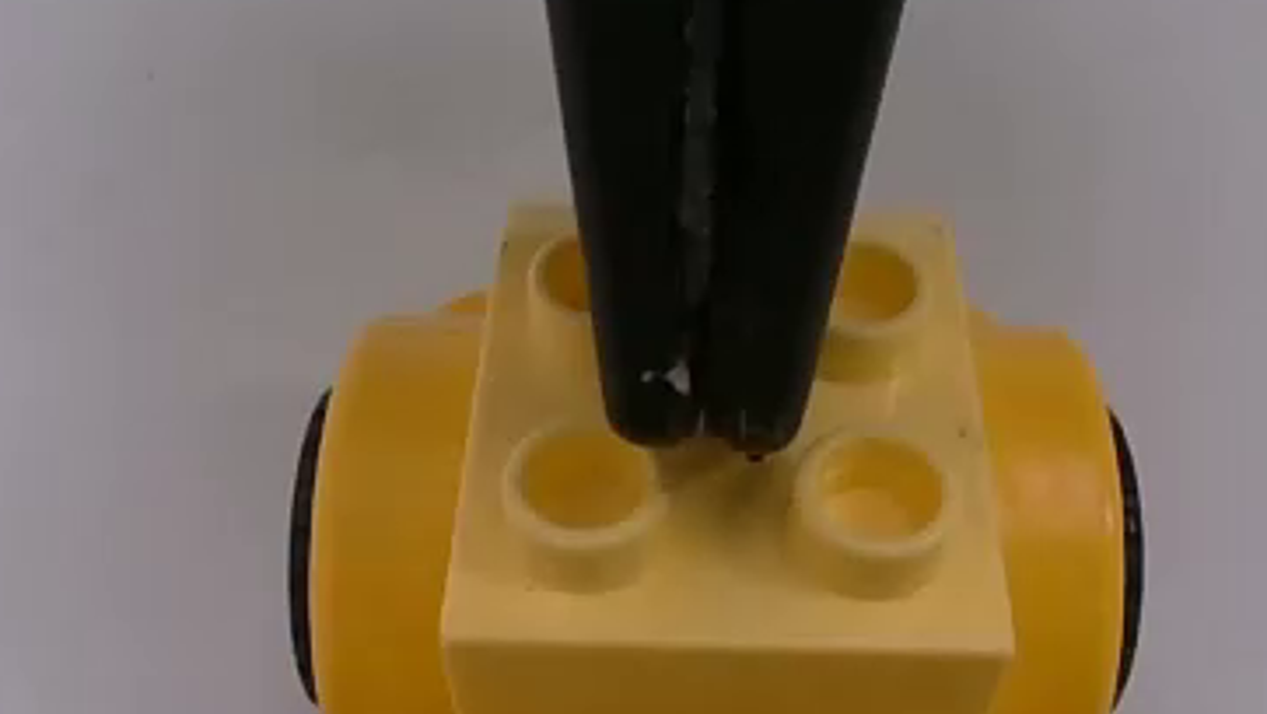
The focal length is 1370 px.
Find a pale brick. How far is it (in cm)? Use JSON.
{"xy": [729, 698], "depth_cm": 8.1}
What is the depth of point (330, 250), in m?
0.148
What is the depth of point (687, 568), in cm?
8.1
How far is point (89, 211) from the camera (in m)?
0.151
